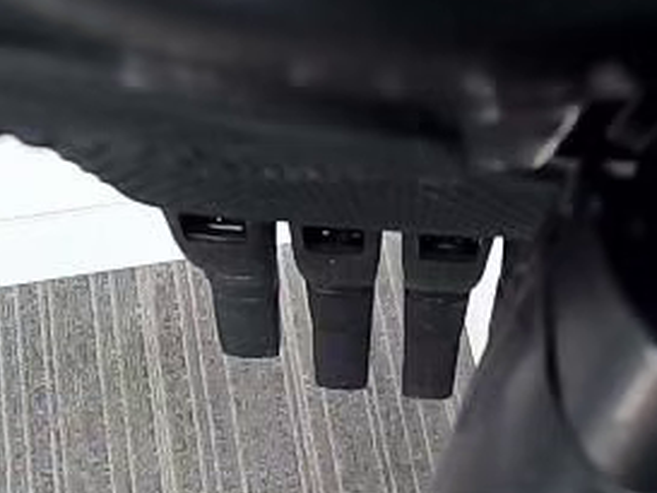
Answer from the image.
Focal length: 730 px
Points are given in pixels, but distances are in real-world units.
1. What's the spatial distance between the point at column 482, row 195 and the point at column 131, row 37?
Around 0.044 meters, point to point.
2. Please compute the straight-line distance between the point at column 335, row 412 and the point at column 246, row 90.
It's about 0.736 meters.
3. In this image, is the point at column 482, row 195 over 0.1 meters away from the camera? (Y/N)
N
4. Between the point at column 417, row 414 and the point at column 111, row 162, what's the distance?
Close to 0.718 meters.
